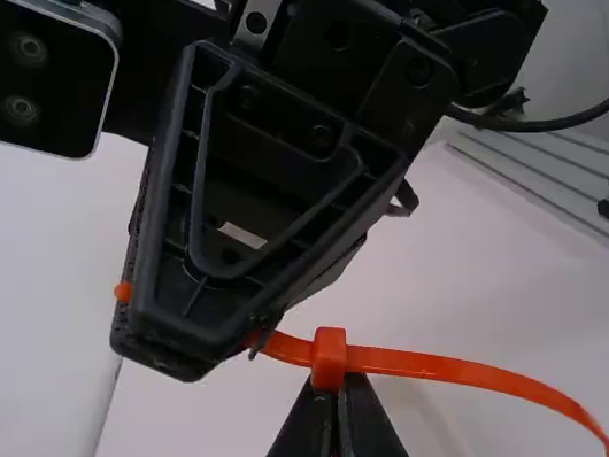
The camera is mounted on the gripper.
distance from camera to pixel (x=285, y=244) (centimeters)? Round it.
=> about 8 centimeters
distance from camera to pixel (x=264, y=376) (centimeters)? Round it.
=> about 56 centimeters
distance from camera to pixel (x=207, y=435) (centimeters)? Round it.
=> about 52 centimeters
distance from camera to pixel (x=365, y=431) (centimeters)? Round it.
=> about 7 centimeters
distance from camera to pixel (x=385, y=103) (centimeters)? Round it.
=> about 12 centimeters
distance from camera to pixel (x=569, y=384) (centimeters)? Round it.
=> about 37 centimeters
